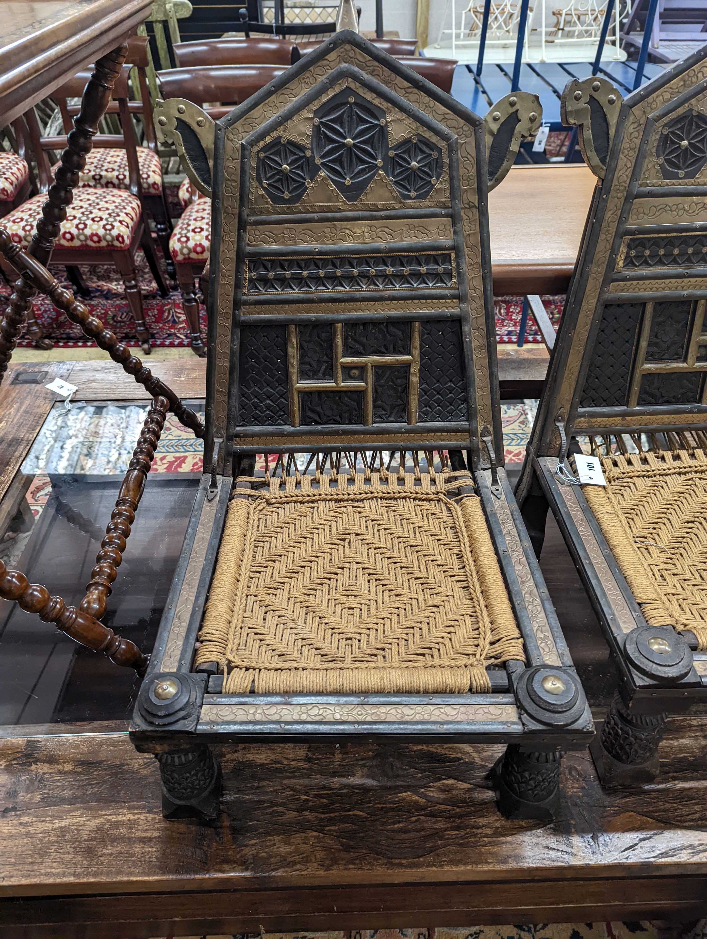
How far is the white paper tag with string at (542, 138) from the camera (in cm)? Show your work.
Endpoints: (545, 124), (537, 152)
Physical size ≈ 12.3 cm
Apparent size = √((545 − 537)² + (152 − 124)²) = 29 px
Focal length ≈ 640 px
Distance = focal length × physical size ÷ apparent size = 640 × 12.3 ÷ 29 = 271.4 cm
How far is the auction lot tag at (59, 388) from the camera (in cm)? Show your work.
Endpoints: (45, 386), (77, 388)
Physical size ≈ 10.5 cm
Apparent size = √((77 − 45)² + (388 − 386)²) = 32 px
Distance = focal length × physical size ÷ apparent size = 640 × 10.5 ÷ 32 = 210.0 cm
